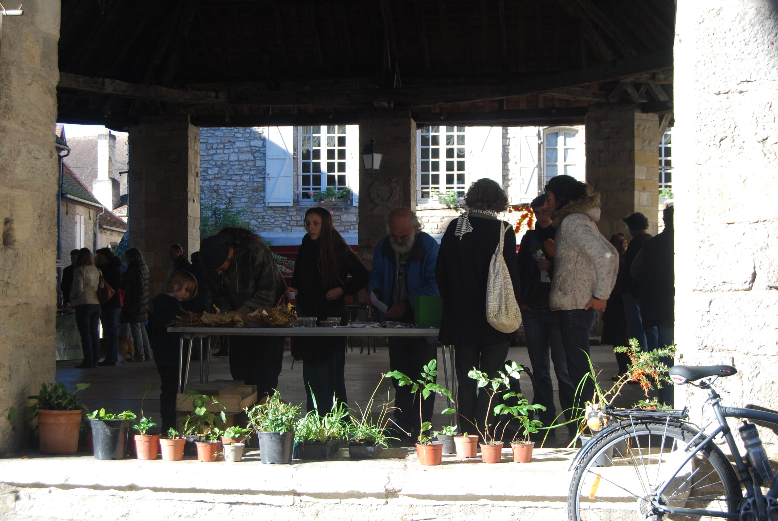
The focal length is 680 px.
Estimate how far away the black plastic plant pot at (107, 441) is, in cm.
327.3
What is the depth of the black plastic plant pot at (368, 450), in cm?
335.4
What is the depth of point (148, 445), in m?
3.297
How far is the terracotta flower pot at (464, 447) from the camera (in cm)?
333.2
